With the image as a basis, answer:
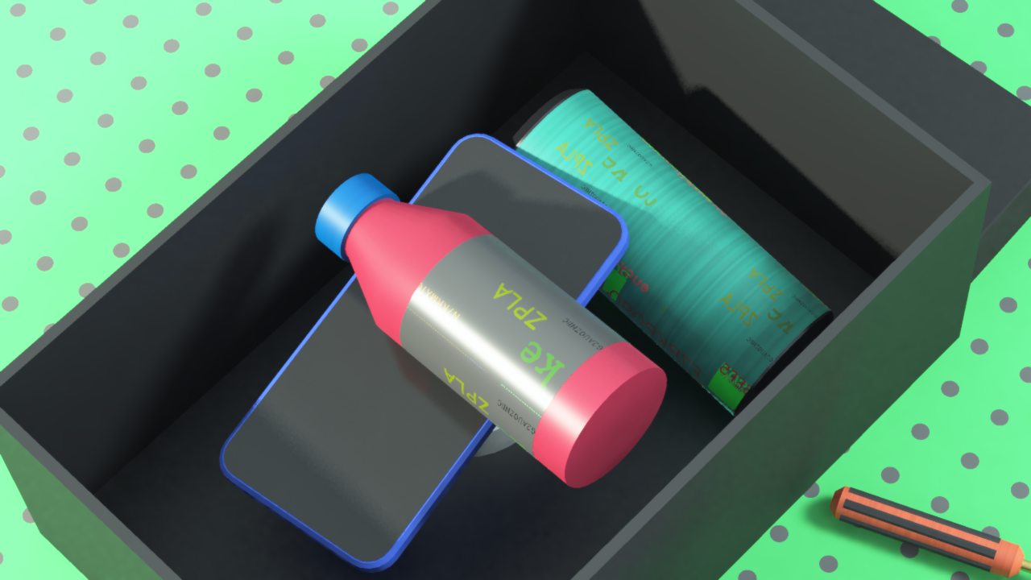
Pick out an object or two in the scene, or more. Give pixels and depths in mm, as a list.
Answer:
- bottle (495, 329): 950 mm
- screwdriver (928, 532): 1031 mm

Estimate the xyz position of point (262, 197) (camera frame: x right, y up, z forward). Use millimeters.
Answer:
(-92, 33, 1015)

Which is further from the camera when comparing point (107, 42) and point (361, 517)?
point (107, 42)

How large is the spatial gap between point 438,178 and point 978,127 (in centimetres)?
21.4

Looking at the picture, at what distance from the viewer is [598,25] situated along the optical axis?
3.676ft

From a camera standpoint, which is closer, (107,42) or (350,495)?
(350,495)

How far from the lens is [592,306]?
1.092 m

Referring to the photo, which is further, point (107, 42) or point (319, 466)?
point (107, 42)

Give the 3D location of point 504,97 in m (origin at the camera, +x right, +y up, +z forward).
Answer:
(-0.004, 0.077, 1.117)

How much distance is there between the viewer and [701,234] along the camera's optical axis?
1026 millimetres

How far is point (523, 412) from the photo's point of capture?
944 mm

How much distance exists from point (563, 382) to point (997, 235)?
0.746 ft

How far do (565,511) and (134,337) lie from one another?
0.175 metres

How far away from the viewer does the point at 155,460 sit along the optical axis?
1.070 meters

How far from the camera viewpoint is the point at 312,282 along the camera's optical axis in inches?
42.97

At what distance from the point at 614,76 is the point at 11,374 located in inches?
11.95

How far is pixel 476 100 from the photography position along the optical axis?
1.099 metres

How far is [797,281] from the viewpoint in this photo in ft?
3.393
